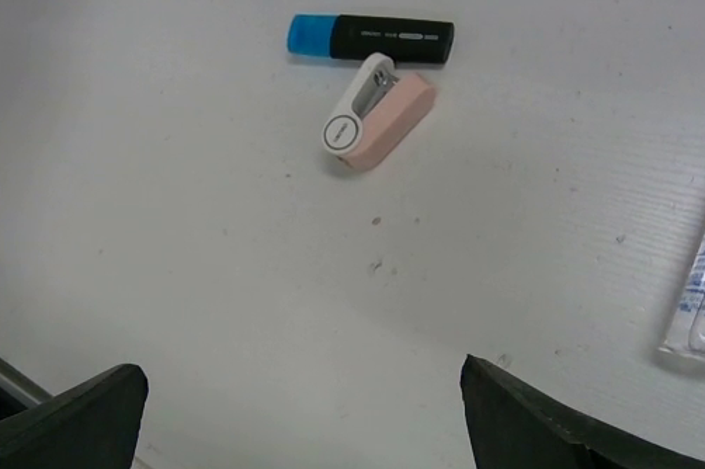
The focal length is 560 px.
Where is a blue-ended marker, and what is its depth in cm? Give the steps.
Location: (339, 37)
Edge pixels: (370, 53), (372, 17)
Size in the image = sqrt((372 - 370)**2 + (53 - 17)**2) = 36 px
Physical size ~ 2.2 cm
Depth = focal length * physical size / size in the image = 560 * 2.2 / 36 = 34.2 cm
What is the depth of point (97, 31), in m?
0.456
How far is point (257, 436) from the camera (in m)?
0.341
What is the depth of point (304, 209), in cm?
35.0
